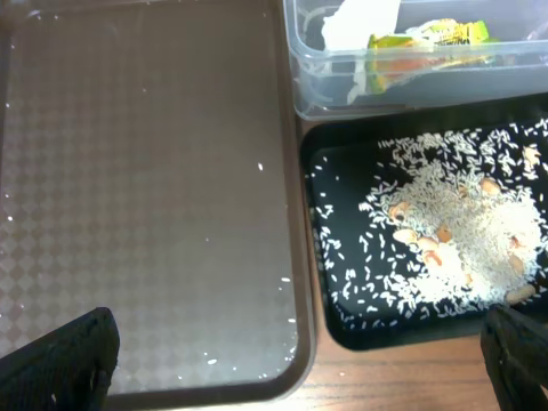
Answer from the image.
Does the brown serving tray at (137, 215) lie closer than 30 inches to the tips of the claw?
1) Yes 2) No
1) Yes
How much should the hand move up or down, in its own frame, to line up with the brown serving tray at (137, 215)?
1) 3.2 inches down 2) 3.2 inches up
1) 3.2 inches down
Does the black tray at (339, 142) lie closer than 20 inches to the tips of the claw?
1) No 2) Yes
2) Yes
